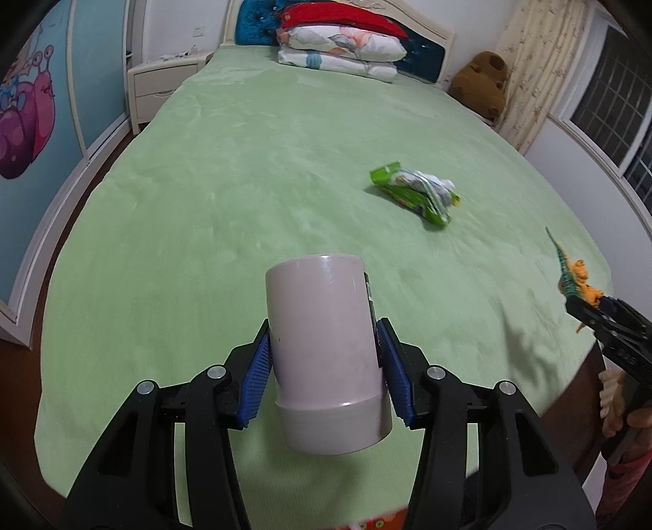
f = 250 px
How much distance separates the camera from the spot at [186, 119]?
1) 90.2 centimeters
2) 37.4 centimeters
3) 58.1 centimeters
2
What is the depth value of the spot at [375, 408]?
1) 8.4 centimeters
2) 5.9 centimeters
1
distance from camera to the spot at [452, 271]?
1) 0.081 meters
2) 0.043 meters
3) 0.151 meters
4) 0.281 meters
4
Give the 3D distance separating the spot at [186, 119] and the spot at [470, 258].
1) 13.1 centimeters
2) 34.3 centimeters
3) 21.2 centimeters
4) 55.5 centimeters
4
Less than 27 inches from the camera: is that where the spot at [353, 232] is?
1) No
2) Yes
2
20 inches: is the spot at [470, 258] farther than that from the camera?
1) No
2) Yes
1
